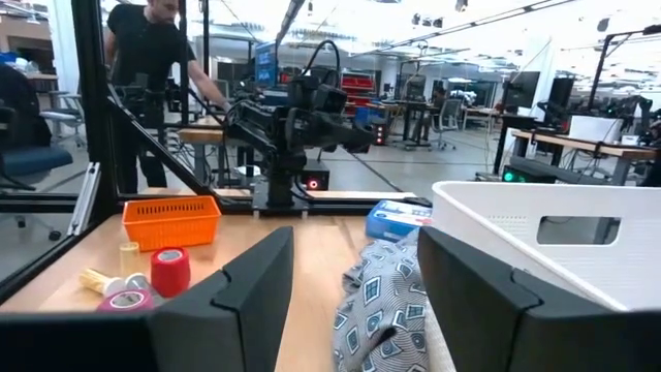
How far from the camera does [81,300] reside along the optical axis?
42.3 cm

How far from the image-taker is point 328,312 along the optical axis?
43.7 cm

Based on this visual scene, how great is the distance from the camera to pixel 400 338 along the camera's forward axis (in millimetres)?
238

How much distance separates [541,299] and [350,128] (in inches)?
22.44

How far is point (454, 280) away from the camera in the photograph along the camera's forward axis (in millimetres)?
82

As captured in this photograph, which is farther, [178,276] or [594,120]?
[594,120]

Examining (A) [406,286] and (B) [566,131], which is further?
(B) [566,131]

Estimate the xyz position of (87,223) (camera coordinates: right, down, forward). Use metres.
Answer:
(-0.450, 0.075, 0.617)

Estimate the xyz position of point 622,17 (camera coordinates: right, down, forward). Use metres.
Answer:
(3.625, -2.056, 4.100)

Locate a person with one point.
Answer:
(155, 62)

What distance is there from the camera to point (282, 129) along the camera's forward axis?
71.1 cm

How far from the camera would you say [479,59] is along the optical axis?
557.6 cm

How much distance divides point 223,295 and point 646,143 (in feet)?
13.387

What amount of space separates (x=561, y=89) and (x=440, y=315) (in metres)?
4.509

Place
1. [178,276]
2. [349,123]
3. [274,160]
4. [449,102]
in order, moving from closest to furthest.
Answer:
[178,276] → [349,123] → [274,160] → [449,102]

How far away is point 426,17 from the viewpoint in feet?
17.762

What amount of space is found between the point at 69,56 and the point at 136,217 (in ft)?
15.961

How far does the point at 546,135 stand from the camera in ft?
10.784
